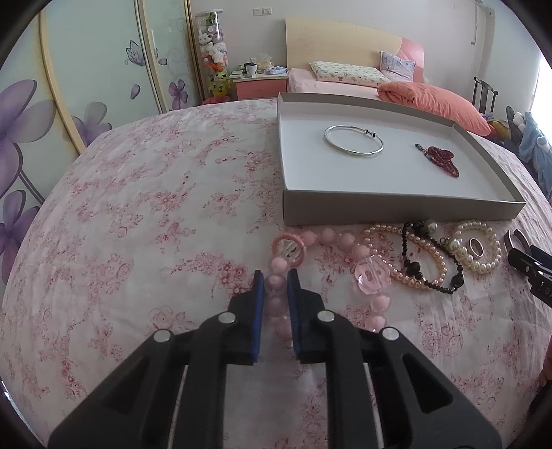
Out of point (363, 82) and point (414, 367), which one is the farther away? Point (363, 82).
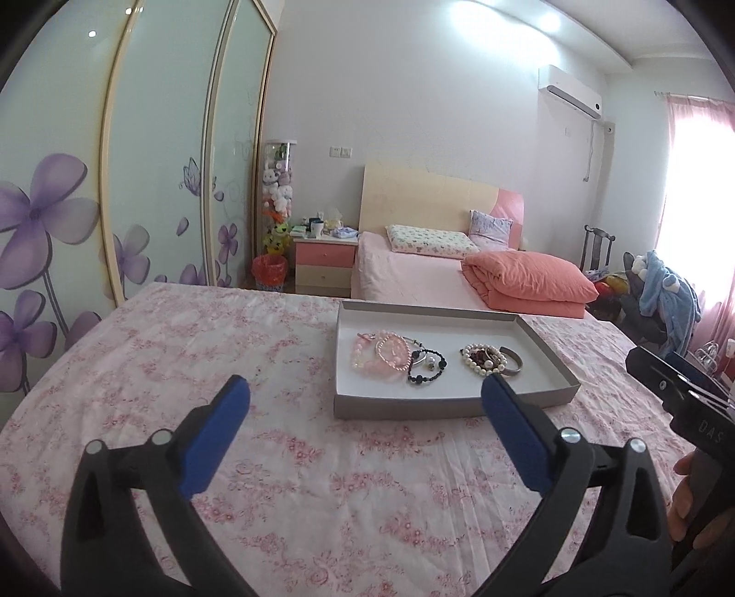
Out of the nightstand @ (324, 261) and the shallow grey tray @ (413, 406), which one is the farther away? The nightstand.
